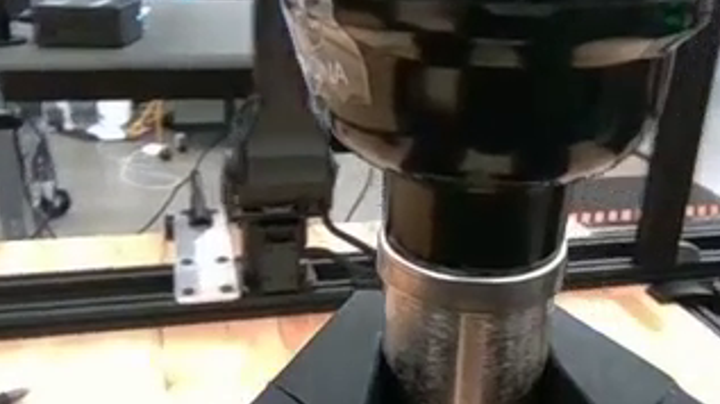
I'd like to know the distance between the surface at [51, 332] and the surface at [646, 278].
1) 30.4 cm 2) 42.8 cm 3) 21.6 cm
2)
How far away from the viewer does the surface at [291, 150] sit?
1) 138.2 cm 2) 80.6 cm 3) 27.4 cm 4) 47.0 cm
4)
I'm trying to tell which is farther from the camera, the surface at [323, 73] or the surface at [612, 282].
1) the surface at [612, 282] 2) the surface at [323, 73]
1)
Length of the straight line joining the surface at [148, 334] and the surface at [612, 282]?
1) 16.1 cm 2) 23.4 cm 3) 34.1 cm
3)
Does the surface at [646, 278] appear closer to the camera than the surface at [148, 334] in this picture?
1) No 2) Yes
1)
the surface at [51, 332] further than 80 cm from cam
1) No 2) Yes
1)
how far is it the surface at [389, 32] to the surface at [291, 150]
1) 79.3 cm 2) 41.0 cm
2)
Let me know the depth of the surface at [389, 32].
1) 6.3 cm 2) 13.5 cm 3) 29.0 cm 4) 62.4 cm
1)
